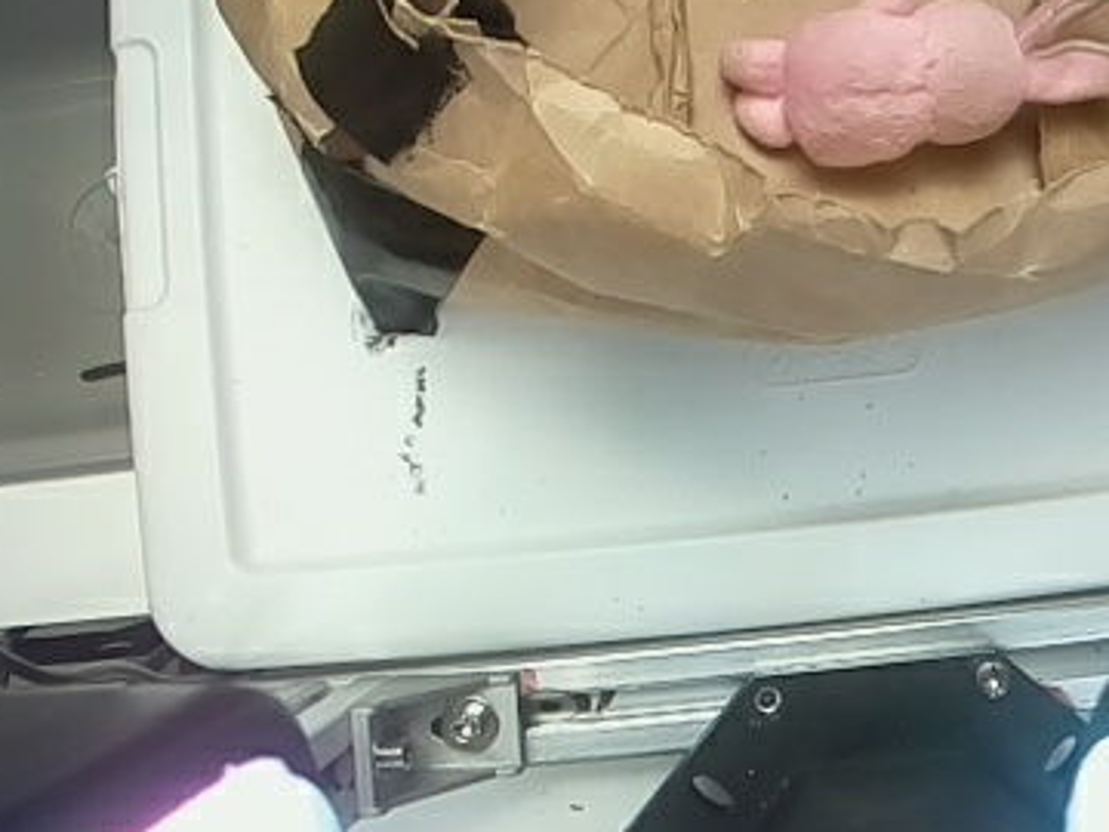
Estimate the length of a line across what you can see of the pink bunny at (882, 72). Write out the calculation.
Physical size ≈ 9.0 cm
Edge pixels: (736, 105), (1063, 33)
Apparent size = √((1063 - 736)² + (105 - 33)²) = 335 px
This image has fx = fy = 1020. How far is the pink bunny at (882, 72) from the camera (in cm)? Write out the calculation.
Distance from the camera = focal length × physical size / apparent size = 1020 × 9.0 / 335 = 27.4 cm
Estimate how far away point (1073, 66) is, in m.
0.269
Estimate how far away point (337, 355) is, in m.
0.301
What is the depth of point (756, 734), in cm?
27.1
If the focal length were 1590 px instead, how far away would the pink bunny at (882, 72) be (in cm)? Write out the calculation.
Distance from the camera = focal length × physical size / apparent size = 1590 × 9.0 / 335 = 42.7 cm
